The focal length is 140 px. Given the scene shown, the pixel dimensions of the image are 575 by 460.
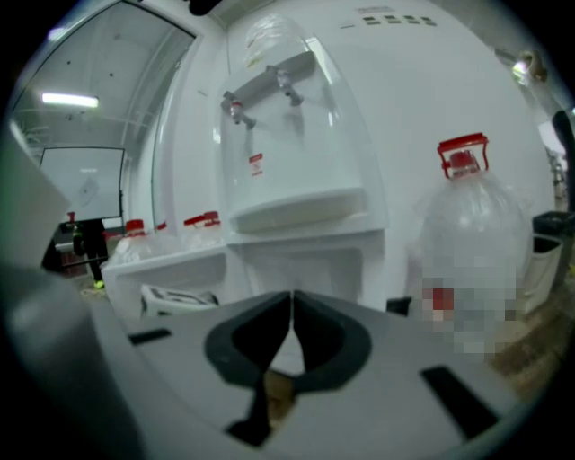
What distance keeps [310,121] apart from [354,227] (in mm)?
186

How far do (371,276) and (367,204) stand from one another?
0.119 meters

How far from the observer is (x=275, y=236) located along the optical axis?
0.208 m

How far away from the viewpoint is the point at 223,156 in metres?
0.253

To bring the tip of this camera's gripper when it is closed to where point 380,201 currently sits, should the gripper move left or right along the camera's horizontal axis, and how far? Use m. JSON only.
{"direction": "right", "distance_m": 0.116}

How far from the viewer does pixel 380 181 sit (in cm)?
14.2

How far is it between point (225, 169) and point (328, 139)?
208mm

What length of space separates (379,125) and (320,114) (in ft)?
0.971

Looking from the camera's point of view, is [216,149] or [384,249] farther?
[216,149]

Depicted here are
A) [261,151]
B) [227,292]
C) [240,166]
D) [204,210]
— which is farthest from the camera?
[204,210]

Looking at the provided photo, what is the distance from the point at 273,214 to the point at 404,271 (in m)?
0.436

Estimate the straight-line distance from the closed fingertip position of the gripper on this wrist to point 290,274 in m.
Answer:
0.355

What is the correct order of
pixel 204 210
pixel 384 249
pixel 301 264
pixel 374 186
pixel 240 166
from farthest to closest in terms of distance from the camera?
pixel 204 210
pixel 301 264
pixel 240 166
pixel 384 249
pixel 374 186

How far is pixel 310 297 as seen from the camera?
9.4cm

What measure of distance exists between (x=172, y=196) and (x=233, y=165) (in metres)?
0.471

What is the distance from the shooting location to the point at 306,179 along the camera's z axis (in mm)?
208

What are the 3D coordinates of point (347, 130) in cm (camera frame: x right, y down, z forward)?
(7.7, -13.1, 15.3)

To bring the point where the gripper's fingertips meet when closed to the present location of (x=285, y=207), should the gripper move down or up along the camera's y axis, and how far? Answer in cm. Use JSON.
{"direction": "up", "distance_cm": 7.8}

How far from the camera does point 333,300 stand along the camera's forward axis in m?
0.090

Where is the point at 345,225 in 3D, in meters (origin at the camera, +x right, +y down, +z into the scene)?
(0.069, -0.001, 0.163)

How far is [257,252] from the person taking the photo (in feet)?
0.938

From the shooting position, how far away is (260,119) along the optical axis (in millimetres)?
234

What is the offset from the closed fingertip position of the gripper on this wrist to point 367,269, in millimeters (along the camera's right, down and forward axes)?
(130, 13, 86)

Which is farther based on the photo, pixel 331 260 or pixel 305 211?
pixel 331 260

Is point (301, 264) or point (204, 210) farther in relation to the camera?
point (204, 210)

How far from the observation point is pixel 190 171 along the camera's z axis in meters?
0.567

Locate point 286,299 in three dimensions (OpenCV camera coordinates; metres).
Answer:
(-0.003, 0.056, 0.097)
